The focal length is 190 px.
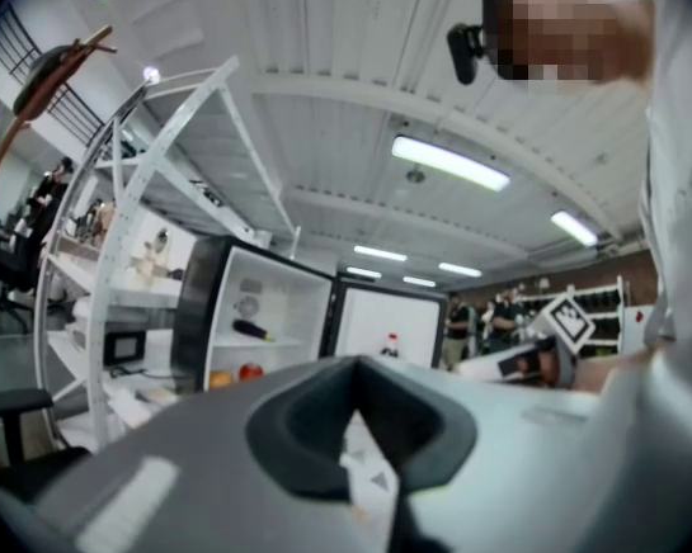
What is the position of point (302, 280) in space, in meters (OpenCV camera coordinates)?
(-0.163, 0.018, 0.713)

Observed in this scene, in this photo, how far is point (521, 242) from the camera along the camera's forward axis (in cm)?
301.2

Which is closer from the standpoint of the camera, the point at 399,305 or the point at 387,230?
the point at 399,305

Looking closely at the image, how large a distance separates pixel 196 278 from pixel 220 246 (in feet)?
0.517

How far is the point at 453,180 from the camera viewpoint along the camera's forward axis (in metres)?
2.058

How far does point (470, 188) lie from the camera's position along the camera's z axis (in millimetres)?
2088

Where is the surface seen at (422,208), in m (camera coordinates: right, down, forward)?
(1.247, -1.106, 2.869)

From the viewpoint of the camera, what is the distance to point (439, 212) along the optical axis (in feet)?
9.347

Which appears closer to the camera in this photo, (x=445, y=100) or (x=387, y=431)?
(x=387, y=431)

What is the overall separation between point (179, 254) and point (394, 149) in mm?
4233

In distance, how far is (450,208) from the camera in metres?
2.671

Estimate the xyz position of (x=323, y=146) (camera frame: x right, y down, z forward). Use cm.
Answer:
(-28.3, -153.9, 196.9)

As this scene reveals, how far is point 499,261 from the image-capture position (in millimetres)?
3981

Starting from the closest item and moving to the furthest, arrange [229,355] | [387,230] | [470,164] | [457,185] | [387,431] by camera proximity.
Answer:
[387,431]
[229,355]
[470,164]
[457,185]
[387,230]

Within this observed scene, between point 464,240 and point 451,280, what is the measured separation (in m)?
2.307

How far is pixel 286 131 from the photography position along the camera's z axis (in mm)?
1788

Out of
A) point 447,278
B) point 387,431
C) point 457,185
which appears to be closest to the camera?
point 387,431

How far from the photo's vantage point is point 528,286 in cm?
364.2

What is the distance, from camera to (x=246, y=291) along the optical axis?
64.2 centimetres

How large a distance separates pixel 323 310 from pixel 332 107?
1871 millimetres

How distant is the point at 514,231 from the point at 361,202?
2.872m

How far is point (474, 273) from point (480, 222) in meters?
2.355

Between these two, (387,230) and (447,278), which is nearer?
(387,230)
